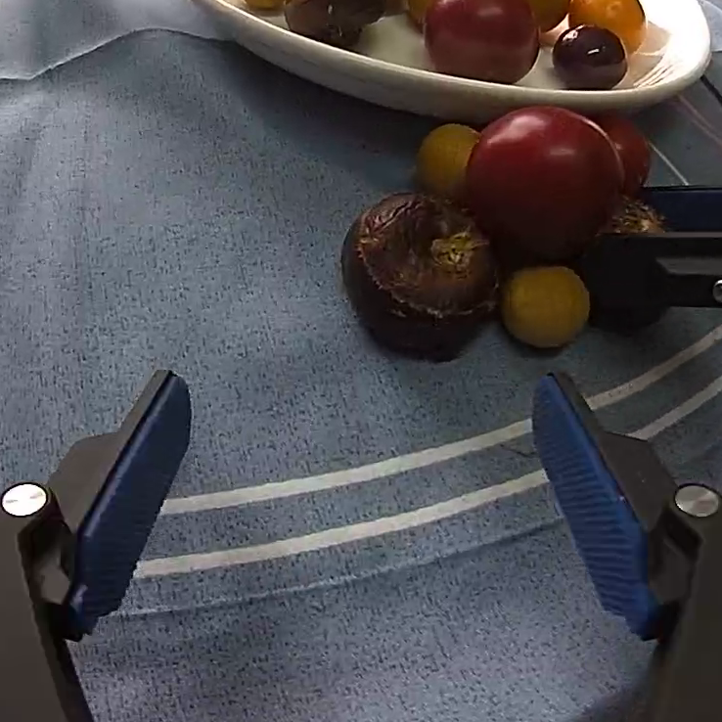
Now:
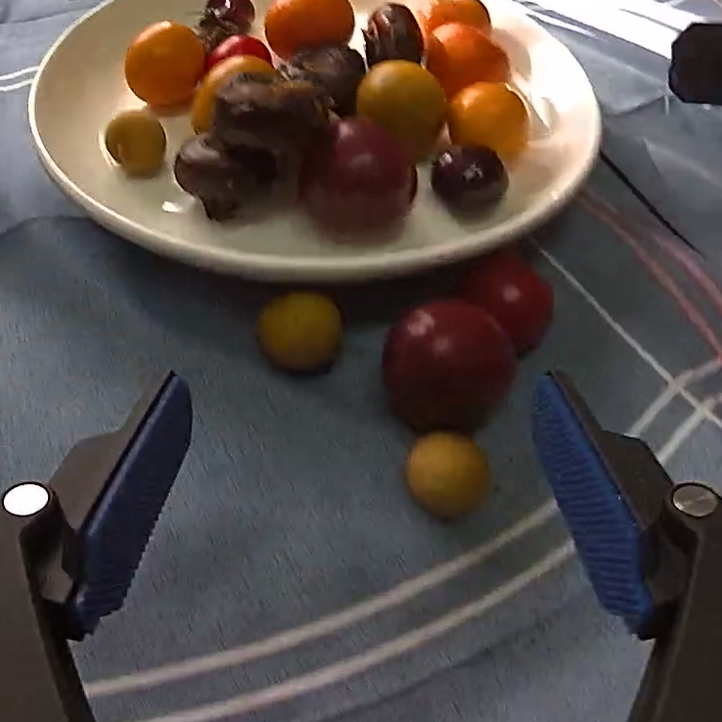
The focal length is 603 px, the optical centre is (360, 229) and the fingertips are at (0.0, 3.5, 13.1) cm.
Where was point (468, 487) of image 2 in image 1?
[566, 319]
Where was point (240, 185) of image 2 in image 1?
[365, 27]
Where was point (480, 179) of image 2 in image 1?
[601, 58]
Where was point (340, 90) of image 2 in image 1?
out of view
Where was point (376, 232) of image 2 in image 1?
[495, 76]
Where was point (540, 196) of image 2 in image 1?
[653, 84]
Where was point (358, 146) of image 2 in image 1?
out of view
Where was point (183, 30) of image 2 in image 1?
out of view
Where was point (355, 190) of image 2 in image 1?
[480, 38]
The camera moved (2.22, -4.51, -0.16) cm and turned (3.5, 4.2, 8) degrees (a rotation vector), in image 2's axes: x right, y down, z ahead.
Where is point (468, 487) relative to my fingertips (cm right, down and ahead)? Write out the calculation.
In image 1: (566, 319)
Lens distortion: too large to triangulate
Estimated depth ≈ 14.7 cm
Right of the camera ≈ 2.9 cm
Down from the camera ≈ 6.8 cm
Offset = (right, down, depth) - fingertips = (2.9, 6.8, 14.7) - (0.0, 3.5, 13.1) = (2.9, 3.3, 1.6) cm
Between the fingers? no
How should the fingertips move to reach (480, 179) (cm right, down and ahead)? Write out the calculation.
In image 1: (601, 58)
Lens distortion: too large to triangulate
Estimated depth ≈ 22.1 cm
Right of the camera = (x - centre x) × depth / focal length = (480 - 360) × 22.1 / 603 = 4.4 cm
Down from the camera = (y - centre y) × depth / focal length = (179 - 229) × 22.1 / 603 = -1.8 cm
Offset = (right, down, depth) - fingertips = (4.4, -1.8, 22.1) - (0.0, 3.5, 13.1) = (4.4, -5.3, 9.0) cm
Between the fingers? no
